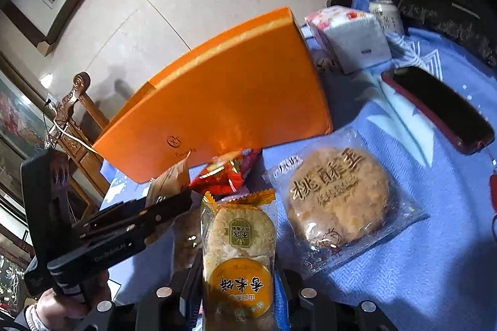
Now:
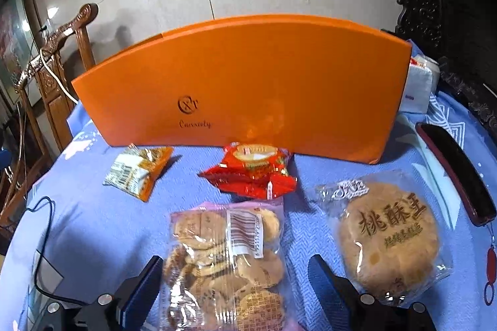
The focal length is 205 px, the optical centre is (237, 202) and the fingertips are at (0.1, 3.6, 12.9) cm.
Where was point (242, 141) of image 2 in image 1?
[220, 153]
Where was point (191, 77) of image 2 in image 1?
[169, 121]
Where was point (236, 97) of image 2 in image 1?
[200, 125]
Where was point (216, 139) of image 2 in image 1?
[204, 157]
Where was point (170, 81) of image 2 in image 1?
[156, 129]
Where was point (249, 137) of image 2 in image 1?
[224, 149]
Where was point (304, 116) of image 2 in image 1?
[251, 119]
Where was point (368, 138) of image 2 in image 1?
[311, 114]
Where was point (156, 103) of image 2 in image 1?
[154, 146]
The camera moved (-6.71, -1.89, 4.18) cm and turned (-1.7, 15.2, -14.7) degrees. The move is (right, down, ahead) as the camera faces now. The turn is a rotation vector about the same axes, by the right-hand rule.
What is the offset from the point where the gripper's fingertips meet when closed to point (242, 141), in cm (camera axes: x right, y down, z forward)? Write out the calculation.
Same point in image 1: (220, 153)
Lens distortion: small
With the camera's turn undone = (220, 153) rotated by (1.7, -15.2, 14.7) degrees = (178, 134)
Shift in x = 178 − 242 = -64 px
Pixels from centre = 178 − 237 = -59 px
Depth = (focal length × move right − pixels from centre × move ahead) / shift = (205 × (-6.71) − (-59) × 4.18) / (-64) = (-1375.55 − (-246.62)) / (-64) = -1128.93 / (-64) = 17.6 cm
Right of the camera ≈ 0.5 cm
Down from the camera ≈ -5.5 cm
From the fingertips = (right, down, depth) − fingertips = (0.5, -5.5, 17.6) − (0.1, 3.6, 12.9) = (0.4, -9.1, 4.7) cm
Would closing now pinch that exact spot? no
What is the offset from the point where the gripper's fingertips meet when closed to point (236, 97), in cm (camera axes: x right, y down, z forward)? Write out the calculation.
Same point in image 1: (200, 125)
Lens distortion: large, but it mostly cancels out here
With the camera's turn undone = (200, 125) rotated by (1.7, -15.2, 14.7) degrees = (164, 97)
Shift in x = 164 − 236 = -72 px
Pixels from centre = 164 − 237 = -73 px
Depth = (focal length × move right − pixels from centre × move ahead) / shift = (205 × (-6.71) − (-73) × 4.18) / (-72) = (-1375.55 − (-305.14)) / (-72) = -1070.41 / (-72) = 14.9 cm
Right of the camera ≈ -0.1 cm
Down from the camera ≈ -8.4 cm
From the fingertips = (right, down, depth) − fingertips = (-0.1, -8.4, 14.9) − (0.1, 3.6, 12.9) = (-0.2, -12.0, 2.0) cm
Would closing now pinch that exact spot? no
